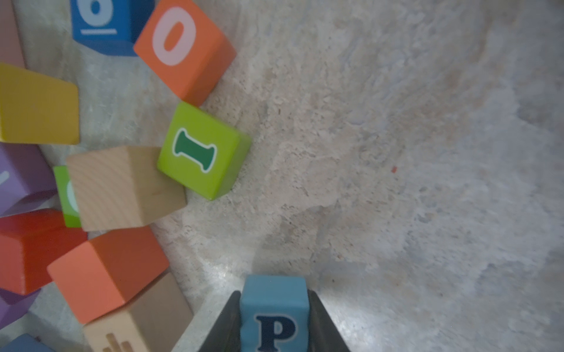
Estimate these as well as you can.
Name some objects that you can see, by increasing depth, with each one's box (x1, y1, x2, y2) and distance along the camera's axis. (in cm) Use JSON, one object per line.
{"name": "natural wood block", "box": [67, 146, 186, 231], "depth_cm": 7.5}
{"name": "orange block", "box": [134, 0, 236, 106], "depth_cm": 7.6}
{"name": "green letter block", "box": [158, 102, 251, 200], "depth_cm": 7.7}
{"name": "dark blue block", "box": [70, 0, 155, 56], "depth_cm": 8.0}
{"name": "orange block", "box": [48, 226, 169, 324], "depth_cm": 8.5}
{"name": "natural wood block", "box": [84, 273, 193, 352], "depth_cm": 9.4}
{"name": "green letter block", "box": [53, 166, 81, 228], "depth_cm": 9.9}

